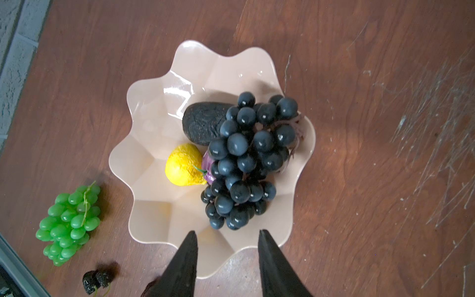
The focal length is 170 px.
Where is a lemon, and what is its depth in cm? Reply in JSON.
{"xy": [185, 157], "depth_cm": 21.3}
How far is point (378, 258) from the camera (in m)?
0.190
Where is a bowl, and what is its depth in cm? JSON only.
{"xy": [205, 76], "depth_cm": 23.2}
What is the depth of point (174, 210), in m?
0.239
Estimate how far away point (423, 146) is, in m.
0.187
